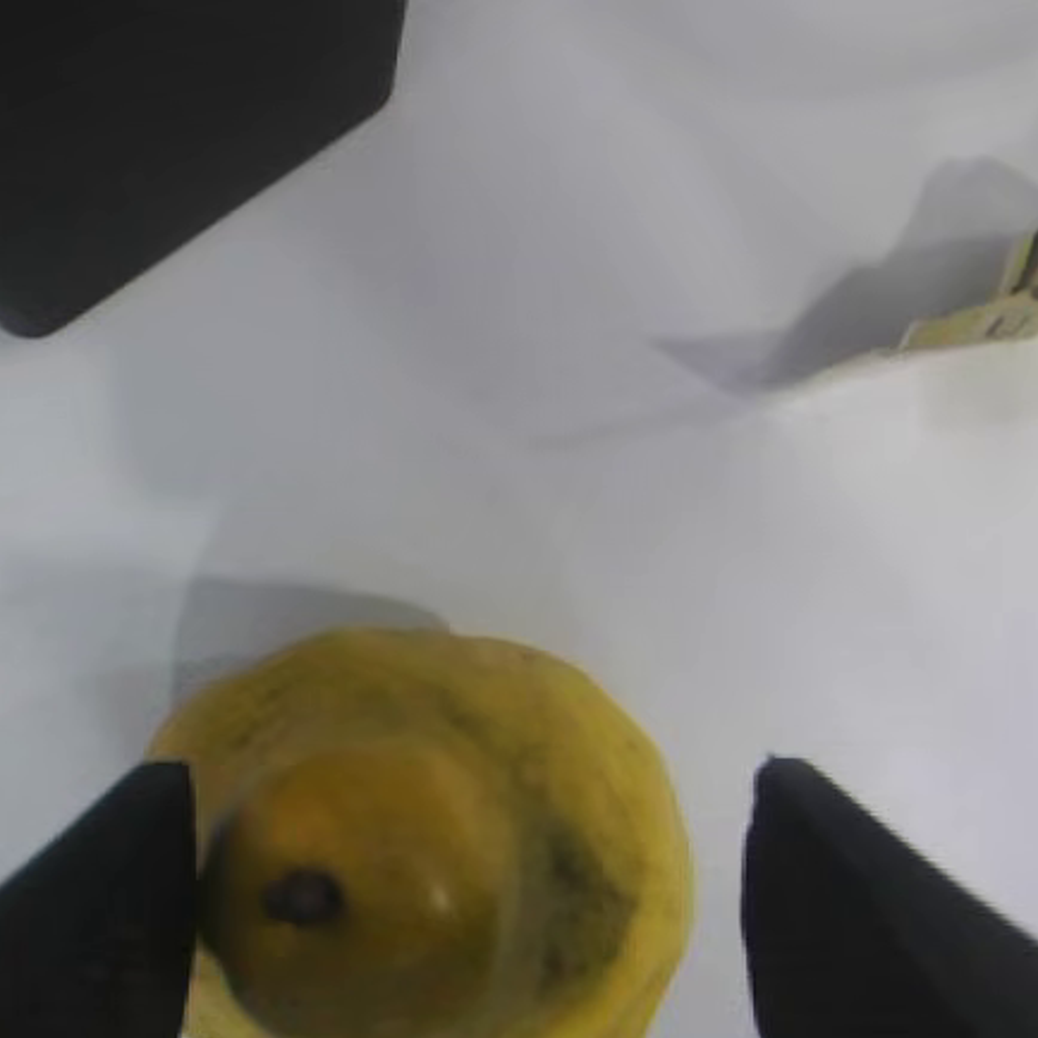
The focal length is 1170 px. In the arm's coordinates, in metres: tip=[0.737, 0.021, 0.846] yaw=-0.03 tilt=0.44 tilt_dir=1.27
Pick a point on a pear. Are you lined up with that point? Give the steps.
Pear: pixel (450, 886)
Spot straight below the gripper: (473, 843)
Error right in the picture ~ -0.004 m
Error up in the picture ~ -0.001 m
Picture right, in the arm's axes = (cos(yaw), sin(yaw)) = (cos(-0.03), sin(-0.03)) = (1.000, -0.030)
Picture up, in the arm's axes = (-sin(yaw), cos(yaw)) = (0.030, 1.000)
Move = error right * picture right + error up * picture up = -0.004 * (1.000, -0.030) + (-0.001) * (0.030, 1.000) = (-0.004, -0.001) m
Target = tip + move = (0.737, 0.021) + (-0.004, -0.001) = (0.733, 0.020) m
Length of the move = sqrt((-0.004)**2 + (-0.001)**2) = 0.004 m
Lined up (within 0.02 m)? 0.004 < 0.02, so yes
